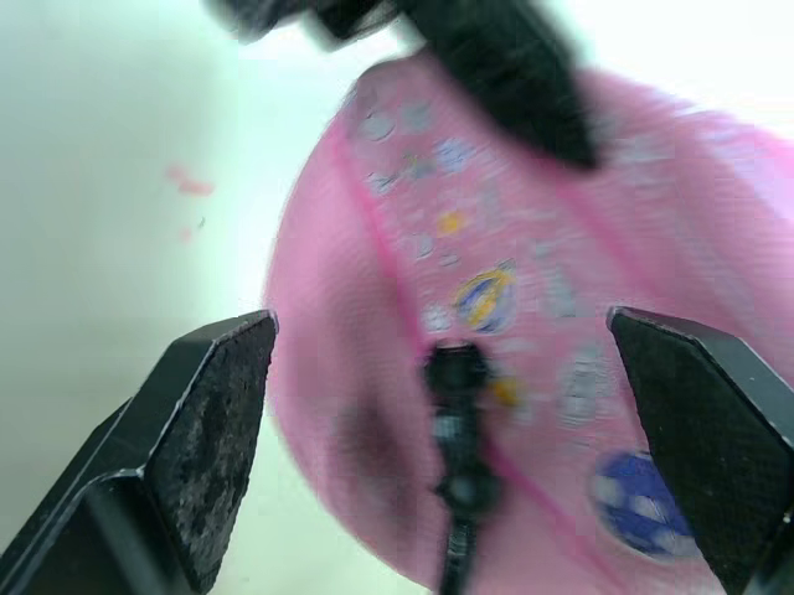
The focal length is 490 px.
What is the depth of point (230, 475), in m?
0.07
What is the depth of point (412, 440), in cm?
12.1
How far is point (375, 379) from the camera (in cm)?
13.0
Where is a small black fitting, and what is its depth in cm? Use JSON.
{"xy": [458, 415], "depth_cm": 11.1}
